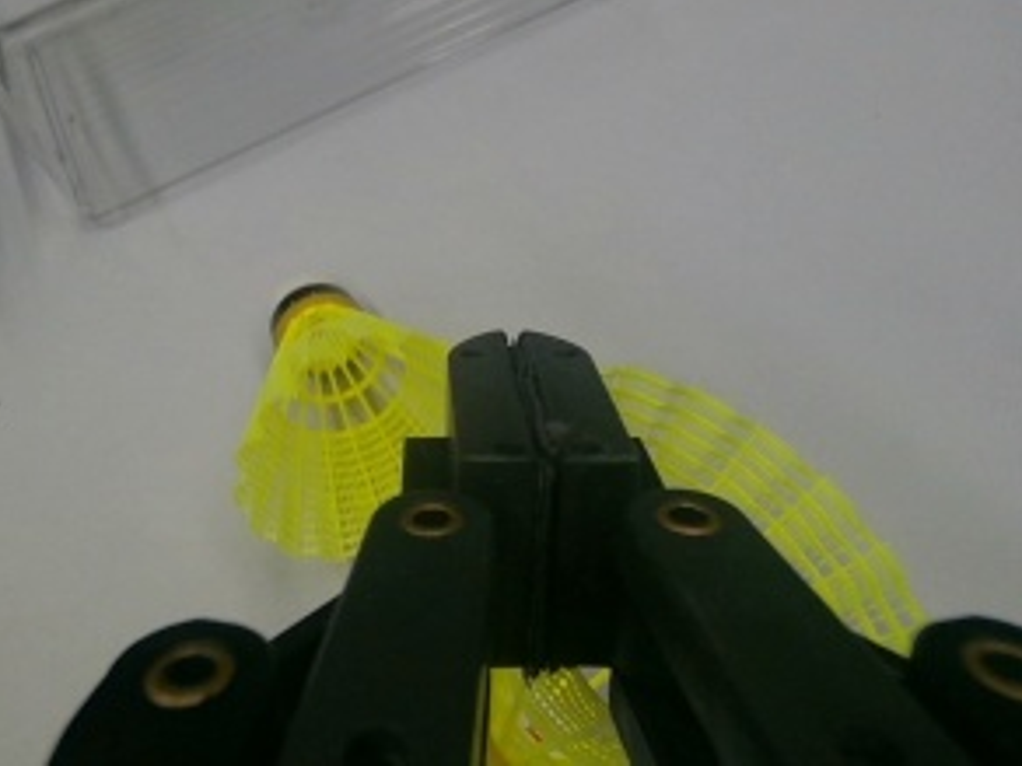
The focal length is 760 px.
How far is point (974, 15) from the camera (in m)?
0.273
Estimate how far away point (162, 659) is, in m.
0.058
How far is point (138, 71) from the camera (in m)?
0.332
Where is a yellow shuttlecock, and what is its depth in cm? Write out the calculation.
Location: (351, 396)
Endpoints: (312, 555), (373, 315)
Size in pixels = √((373 − 312)² + (555 − 315)²) = 248 px
Real size ≈ 6.5 cm
Distance from the camera = focal length × real size / size in pixels = 760 × 6.5 / 248 = 19.9 cm
